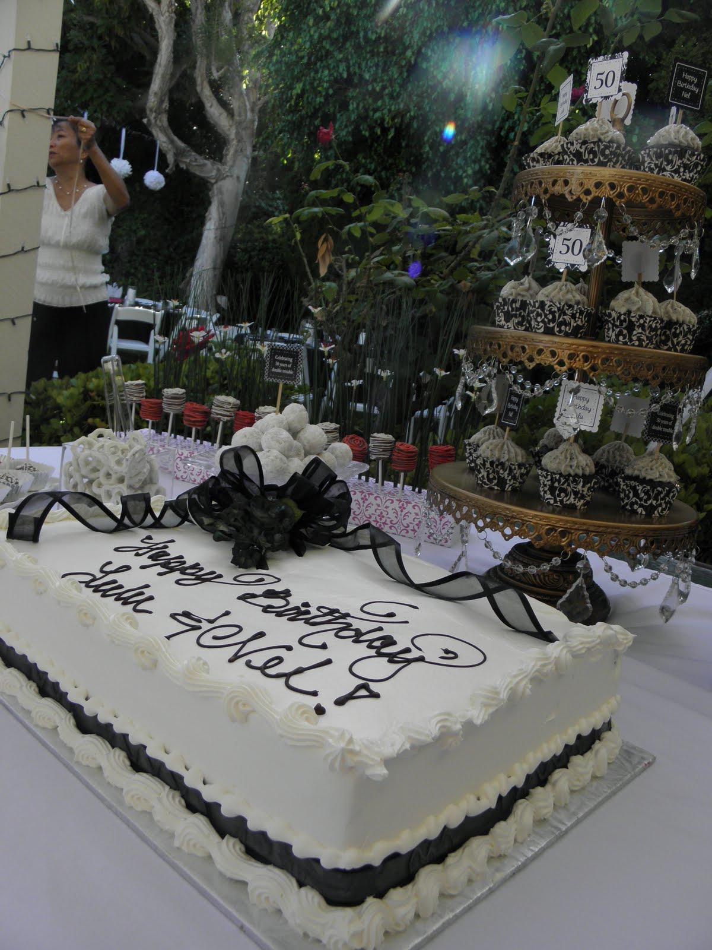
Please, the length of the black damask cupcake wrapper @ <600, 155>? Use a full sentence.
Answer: The longest visible dimension of the black damask cupcake wrapper @ <600, 155> is 7 cm.
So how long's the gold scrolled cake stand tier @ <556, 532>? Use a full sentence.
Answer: The span of the gold scrolled cake stand tier @ <556, 532> along its longest direction is 26 cm.
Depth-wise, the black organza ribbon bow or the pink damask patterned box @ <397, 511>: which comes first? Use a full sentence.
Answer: Measured from the camera, the closer of the black organza ribbon bow and the pink damask patterned box @ <397, 511> is the black organza ribbon bow.
